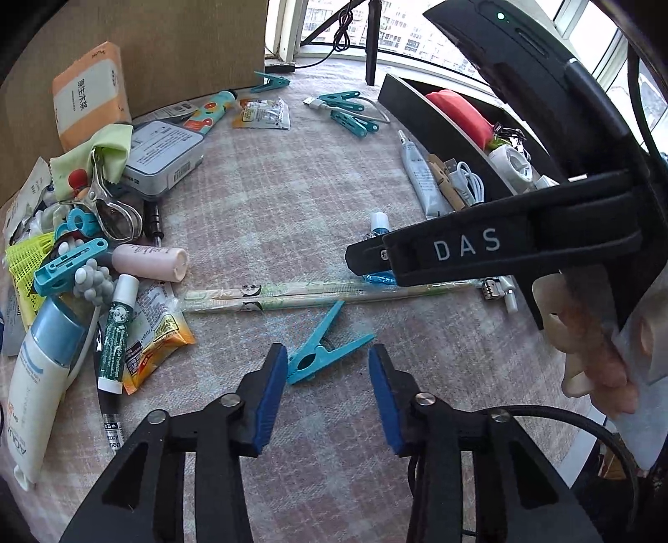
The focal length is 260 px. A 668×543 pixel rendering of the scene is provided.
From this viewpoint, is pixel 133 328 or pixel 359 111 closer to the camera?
pixel 133 328

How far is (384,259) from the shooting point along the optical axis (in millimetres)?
127

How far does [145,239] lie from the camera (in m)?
0.145

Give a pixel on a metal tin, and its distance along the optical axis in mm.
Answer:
(167, 155), 142 mm

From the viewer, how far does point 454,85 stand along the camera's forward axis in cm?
45.1

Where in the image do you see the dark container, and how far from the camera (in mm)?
[430, 121], 231 mm

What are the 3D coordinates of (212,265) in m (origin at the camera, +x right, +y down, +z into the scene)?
(-0.074, -0.012, 0.150)

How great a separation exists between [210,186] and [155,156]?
5.2 cm

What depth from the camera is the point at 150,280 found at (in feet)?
0.442

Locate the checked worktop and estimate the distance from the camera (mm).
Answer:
(292, 201), 182 mm

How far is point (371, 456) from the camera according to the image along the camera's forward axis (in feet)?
0.401

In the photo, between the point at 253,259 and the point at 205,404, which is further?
the point at 253,259

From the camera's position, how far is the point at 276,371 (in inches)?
3.80

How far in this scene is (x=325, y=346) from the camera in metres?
0.144

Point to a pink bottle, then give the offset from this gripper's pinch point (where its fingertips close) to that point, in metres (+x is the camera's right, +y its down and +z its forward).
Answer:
(150, 261), offset (-0.104, -0.048, -0.007)

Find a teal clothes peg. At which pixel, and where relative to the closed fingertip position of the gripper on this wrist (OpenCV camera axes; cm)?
(324,351), offset (-0.3, 0.1, 0.4)

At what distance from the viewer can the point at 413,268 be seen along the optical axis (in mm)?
75

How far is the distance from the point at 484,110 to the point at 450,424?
1.742 ft

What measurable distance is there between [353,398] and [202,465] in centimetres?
10.1

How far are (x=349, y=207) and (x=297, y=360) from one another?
0.119 meters

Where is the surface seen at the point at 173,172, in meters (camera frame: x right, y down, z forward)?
(-0.114, -0.082, 0.150)

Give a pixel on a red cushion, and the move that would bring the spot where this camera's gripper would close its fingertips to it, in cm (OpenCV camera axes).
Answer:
(459,113), offset (16.0, -24.4, 10.5)

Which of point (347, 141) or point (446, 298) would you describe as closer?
point (446, 298)
